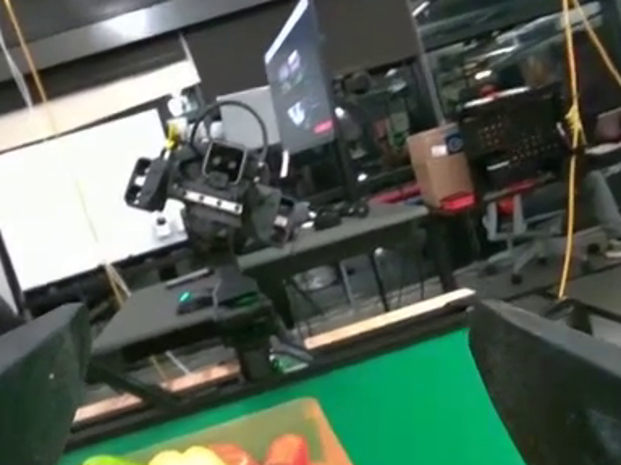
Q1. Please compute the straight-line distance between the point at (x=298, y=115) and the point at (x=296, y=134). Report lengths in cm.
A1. Approximately 6.4 cm.

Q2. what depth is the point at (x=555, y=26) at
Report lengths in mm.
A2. It's 4208 mm away.

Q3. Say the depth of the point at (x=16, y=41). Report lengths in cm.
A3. I'd say 339.0 cm.

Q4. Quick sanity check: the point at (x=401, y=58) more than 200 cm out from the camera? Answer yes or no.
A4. Yes.

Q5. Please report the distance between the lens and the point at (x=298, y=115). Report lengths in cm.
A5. Estimated at 138.6 cm.

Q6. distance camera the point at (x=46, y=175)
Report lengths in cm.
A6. The camera is 317.0 cm from the point at (x=46, y=175).

